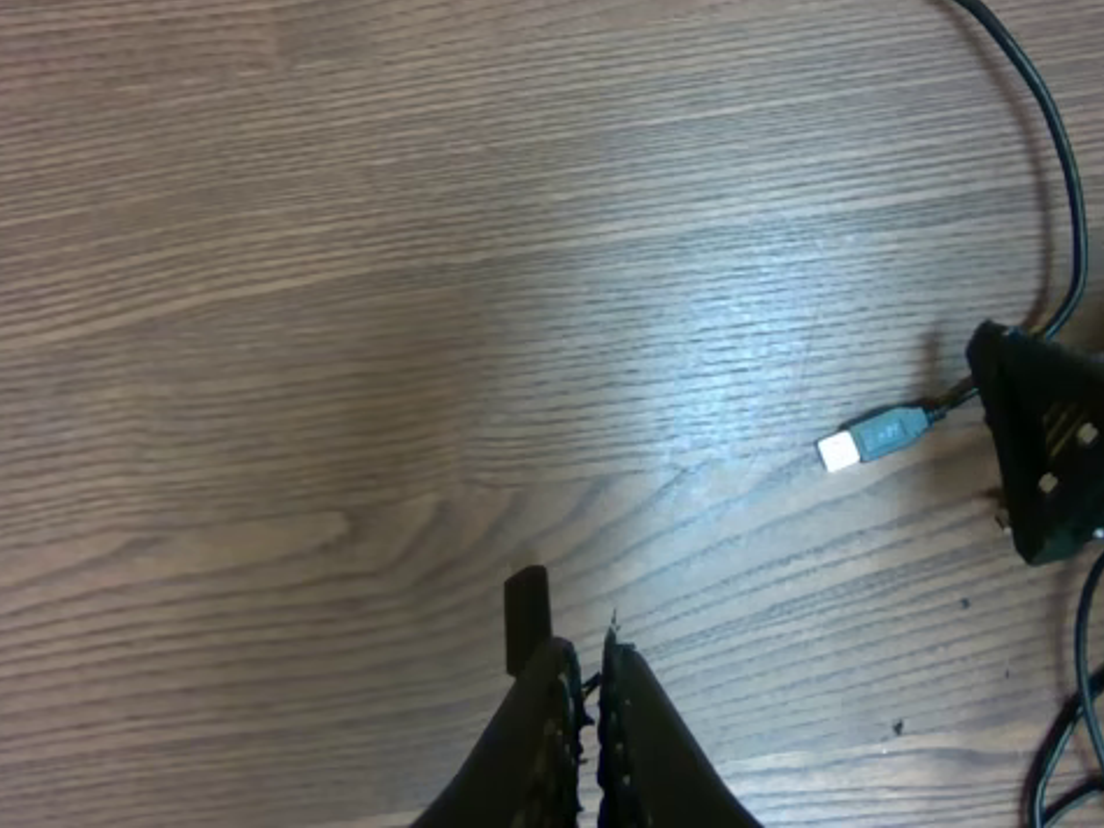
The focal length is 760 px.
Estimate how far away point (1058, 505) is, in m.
0.219
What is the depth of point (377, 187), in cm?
28.9
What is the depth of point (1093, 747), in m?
0.287
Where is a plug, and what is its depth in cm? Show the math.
Position in the image: (882, 433)
Edge pixels: (821, 457), (931, 414)
Apparent span = sqrt((931 - 821)**2 + (457 - 414)**2) = 118 px
Real span ~ 4.5 cm
Distance from the camera = focal length * real span / apparent span = 760 * 4.5 / 118 = 29.0 cm
